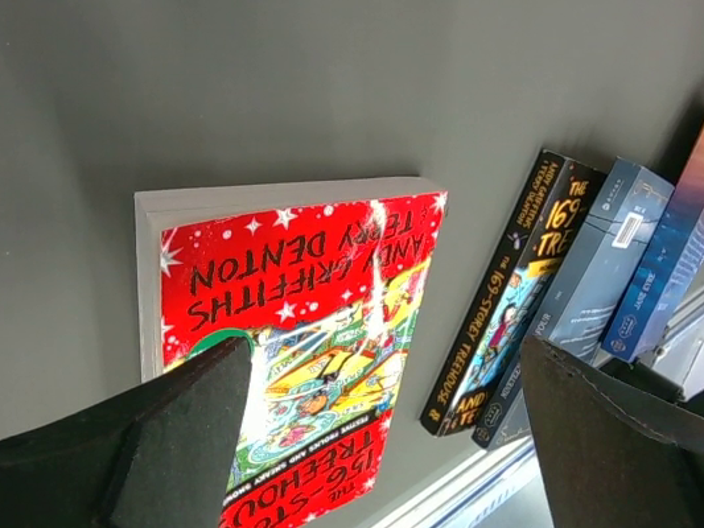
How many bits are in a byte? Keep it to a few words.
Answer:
Eight bits
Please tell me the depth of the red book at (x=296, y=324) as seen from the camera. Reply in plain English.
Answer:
The red book at (x=296, y=324) lies at roughly 0.207m from the camera.
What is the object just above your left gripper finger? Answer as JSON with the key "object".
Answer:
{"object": "book"}
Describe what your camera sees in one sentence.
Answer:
A red-covered children's book lies on a grey surface next to a few other books standing in a row on the right, with dark gripper fingers at the bottom of the view.
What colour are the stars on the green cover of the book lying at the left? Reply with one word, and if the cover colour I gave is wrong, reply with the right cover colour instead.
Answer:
Red
